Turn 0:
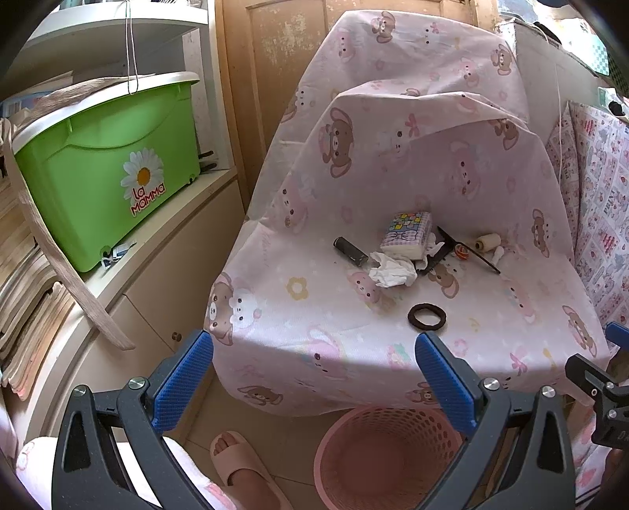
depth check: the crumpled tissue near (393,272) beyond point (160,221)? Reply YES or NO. NO.
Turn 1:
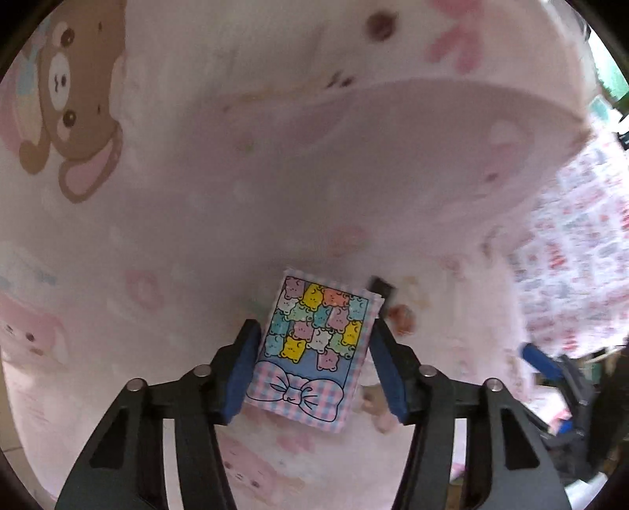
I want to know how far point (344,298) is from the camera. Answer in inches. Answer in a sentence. Looking through the camera, point (344,298) is about 4.4 inches away.
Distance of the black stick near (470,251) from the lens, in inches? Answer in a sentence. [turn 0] From where the picture was taken, the black stick near (470,251) is about 11.8 inches away.
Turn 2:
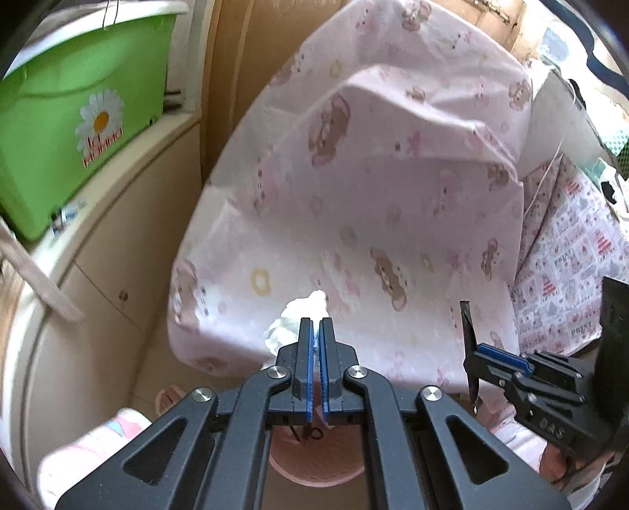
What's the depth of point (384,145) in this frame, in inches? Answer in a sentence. In this image, the depth of point (384,145) is roughly 10.0 inches.
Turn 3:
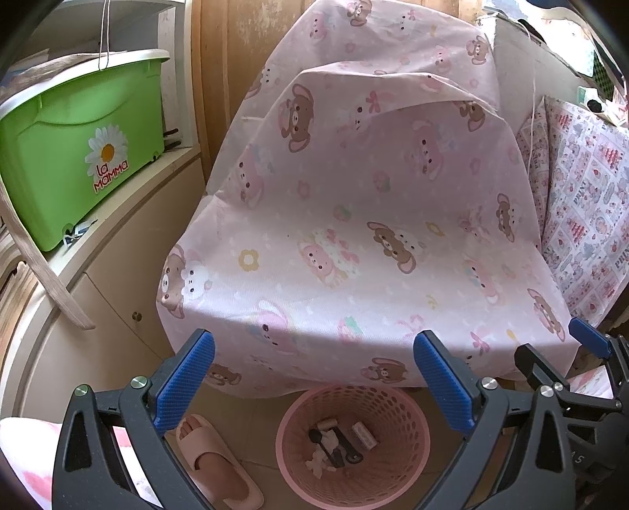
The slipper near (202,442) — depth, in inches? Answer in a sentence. From the lens, the slipper near (202,442) is about 14.3 inches away.
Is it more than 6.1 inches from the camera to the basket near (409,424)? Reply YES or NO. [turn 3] YES.
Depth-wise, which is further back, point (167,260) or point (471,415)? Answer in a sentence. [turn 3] Between point (471,415) and point (167,260), the one that lies farther from the camera is point (167,260).
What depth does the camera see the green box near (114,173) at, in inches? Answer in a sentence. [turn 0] The estimated depth of the green box near (114,173) from the camera is 10.9 inches.
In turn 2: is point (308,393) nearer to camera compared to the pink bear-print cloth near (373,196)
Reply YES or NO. YES.
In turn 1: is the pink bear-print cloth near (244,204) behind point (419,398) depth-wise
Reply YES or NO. YES.
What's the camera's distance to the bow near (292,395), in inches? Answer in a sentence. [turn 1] The range from the camera to the bow near (292,395) is 3.8 inches.
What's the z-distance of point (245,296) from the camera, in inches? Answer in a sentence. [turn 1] The z-distance from the camera to point (245,296) is 5.4 inches.
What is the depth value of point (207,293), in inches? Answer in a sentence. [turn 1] The camera sees point (207,293) at a depth of 4.8 inches.
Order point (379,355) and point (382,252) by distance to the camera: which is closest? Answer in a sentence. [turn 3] The nearer to the camera, of point (379,355) and point (382,252), is point (379,355).
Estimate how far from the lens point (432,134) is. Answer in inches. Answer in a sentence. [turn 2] The camera sees point (432,134) at a depth of 9.0 inches.
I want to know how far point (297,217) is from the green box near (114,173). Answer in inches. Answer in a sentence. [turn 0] Measured point to point, point (297,217) and the green box near (114,173) are 12.7 inches apart.
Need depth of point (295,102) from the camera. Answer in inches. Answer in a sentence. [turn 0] Point (295,102) is at a depth of 13.8 inches.
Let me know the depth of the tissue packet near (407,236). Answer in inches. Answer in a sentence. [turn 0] Along the camera's viewing axis, the tissue packet near (407,236) is 10.6 inches out.
